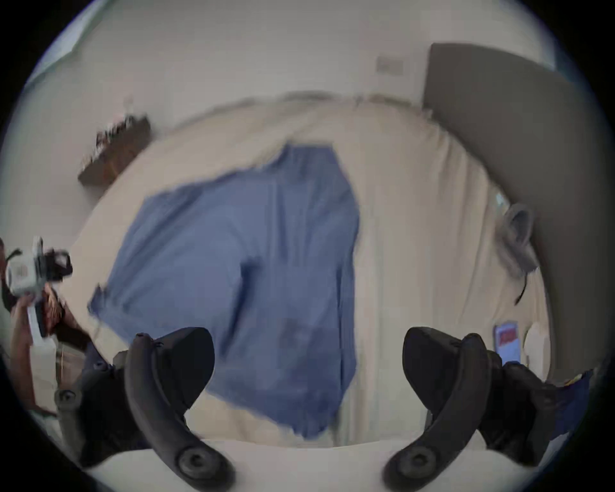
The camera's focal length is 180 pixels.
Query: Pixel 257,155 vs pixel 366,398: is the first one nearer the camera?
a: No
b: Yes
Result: a
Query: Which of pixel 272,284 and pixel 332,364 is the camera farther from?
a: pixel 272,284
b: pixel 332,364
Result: a
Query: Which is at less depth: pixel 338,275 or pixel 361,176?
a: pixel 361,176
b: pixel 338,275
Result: b
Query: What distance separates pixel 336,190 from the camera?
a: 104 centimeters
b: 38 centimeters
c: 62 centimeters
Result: b
